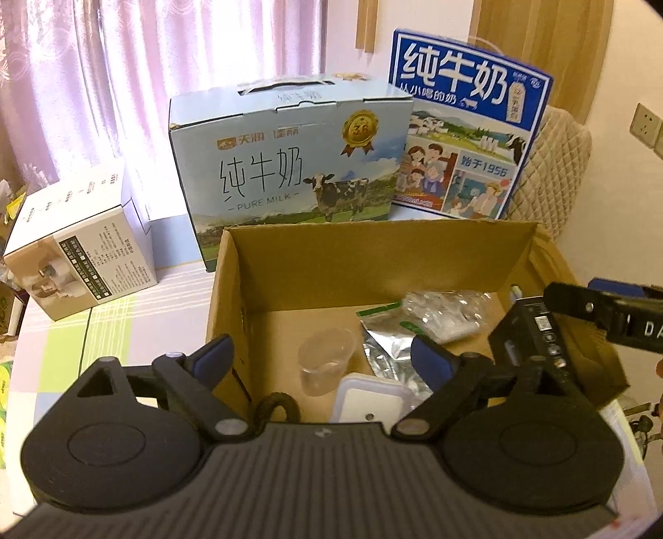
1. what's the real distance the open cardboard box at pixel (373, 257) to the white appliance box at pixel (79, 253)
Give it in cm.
Approx. 32.1 centimeters.
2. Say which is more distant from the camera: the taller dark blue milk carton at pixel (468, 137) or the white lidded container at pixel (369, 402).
The taller dark blue milk carton.
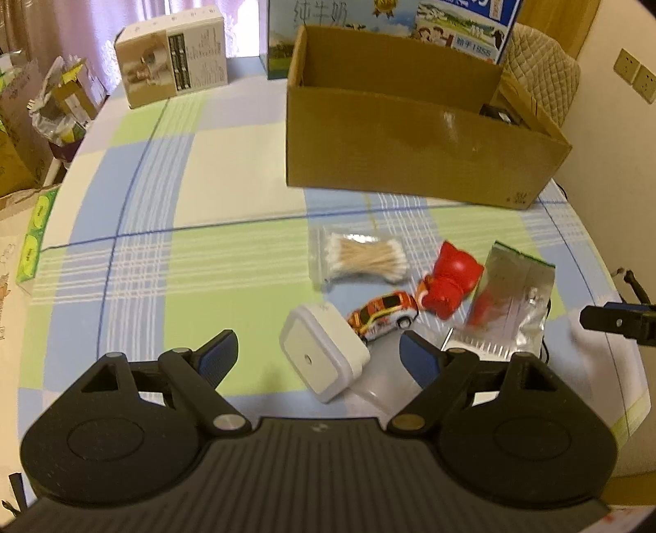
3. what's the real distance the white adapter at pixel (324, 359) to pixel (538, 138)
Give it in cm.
Approx. 30.7 centimeters.
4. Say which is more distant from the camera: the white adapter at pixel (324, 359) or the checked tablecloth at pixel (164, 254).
The checked tablecloth.
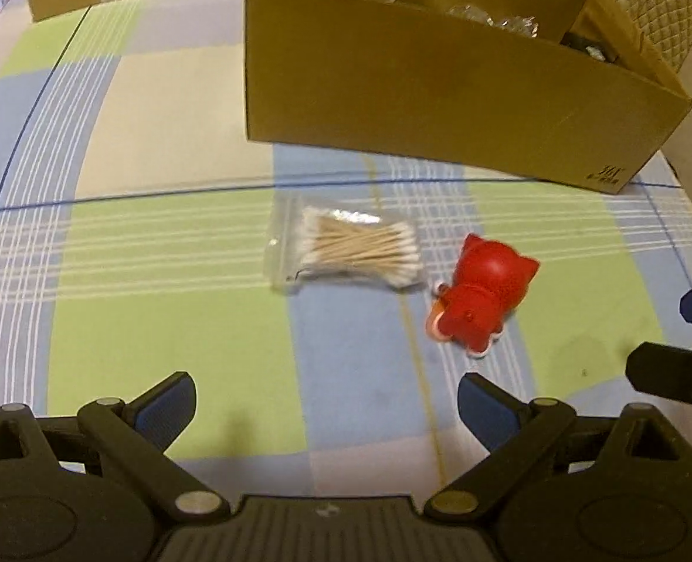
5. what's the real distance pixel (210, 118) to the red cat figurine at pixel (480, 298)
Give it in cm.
Approx. 23.3 centimeters.
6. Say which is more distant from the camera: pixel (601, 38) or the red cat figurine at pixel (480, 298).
Pixel (601, 38).
